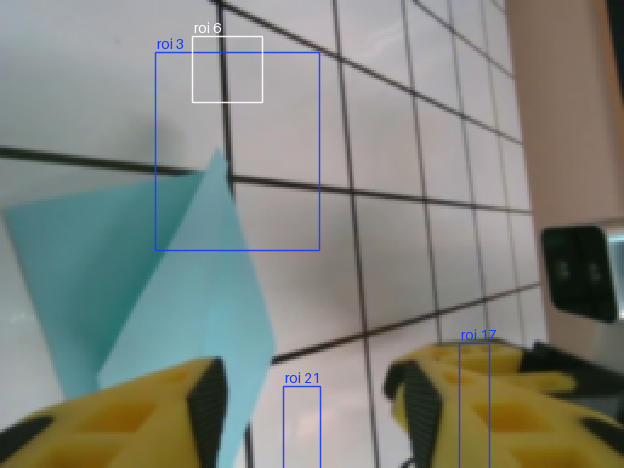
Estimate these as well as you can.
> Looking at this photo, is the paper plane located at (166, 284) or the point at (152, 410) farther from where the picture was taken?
paper plane located at (166, 284)
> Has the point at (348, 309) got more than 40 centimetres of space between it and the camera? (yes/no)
no
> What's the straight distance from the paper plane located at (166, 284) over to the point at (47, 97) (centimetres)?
8.9
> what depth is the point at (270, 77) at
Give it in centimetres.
23.5
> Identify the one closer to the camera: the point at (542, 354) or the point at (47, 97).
point at (47, 97)
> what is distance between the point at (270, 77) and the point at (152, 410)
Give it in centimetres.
21.0
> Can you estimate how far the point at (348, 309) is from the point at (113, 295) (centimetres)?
14.8
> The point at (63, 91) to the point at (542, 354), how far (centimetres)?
24.3
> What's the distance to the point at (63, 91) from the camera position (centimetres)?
15.6
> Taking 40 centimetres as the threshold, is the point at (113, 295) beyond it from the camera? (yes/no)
no
